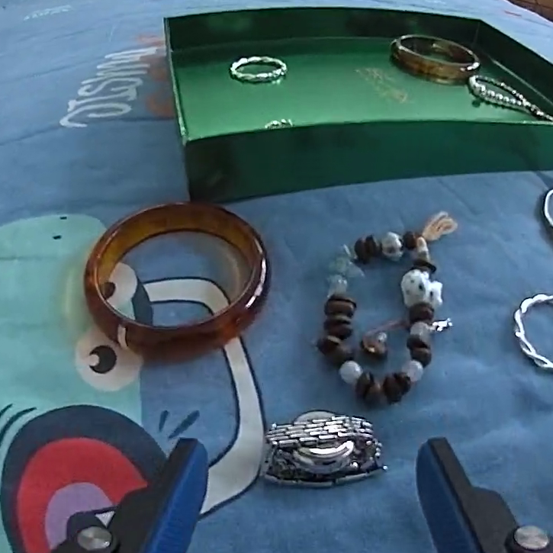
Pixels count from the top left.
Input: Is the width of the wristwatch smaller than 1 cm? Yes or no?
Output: No.
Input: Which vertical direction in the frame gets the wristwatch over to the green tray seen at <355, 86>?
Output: Up.
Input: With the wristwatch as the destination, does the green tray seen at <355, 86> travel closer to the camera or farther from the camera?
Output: Closer.
